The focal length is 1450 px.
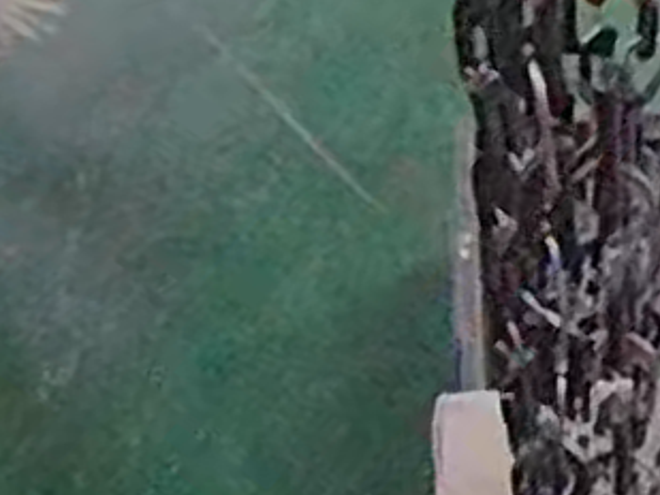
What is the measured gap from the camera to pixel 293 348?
1783 millimetres

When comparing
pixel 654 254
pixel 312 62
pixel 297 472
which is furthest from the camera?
pixel 312 62

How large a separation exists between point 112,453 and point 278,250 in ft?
1.02

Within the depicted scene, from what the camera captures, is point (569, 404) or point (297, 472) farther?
point (297, 472)

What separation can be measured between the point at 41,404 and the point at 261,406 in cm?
26.0

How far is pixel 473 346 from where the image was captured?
28.67 inches

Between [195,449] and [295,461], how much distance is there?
0.12 metres

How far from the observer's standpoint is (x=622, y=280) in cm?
72.6

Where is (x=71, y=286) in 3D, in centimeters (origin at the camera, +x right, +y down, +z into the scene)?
(-31.5, 4.7, 183.2)

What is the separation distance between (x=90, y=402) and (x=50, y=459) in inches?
3.15

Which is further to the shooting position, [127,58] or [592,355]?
[127,58]

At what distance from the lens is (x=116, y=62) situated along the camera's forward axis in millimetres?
2069

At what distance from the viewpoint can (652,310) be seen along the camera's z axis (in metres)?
0.73

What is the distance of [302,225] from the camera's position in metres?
1.81

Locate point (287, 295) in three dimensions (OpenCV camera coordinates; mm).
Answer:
(-51, 58, 1792)

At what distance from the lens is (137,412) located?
1.79 m

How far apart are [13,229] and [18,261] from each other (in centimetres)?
4.3

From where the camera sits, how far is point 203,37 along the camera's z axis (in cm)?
205.6

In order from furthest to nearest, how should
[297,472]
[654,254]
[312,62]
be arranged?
[312,62], [297,472], [654,254]

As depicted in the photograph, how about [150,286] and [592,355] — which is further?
[150,286]

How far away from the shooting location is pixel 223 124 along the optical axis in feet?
6.38

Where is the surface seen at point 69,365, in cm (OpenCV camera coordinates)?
(-31.1, 14.1, 180.5)

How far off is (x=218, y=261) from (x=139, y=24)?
1.488 ft
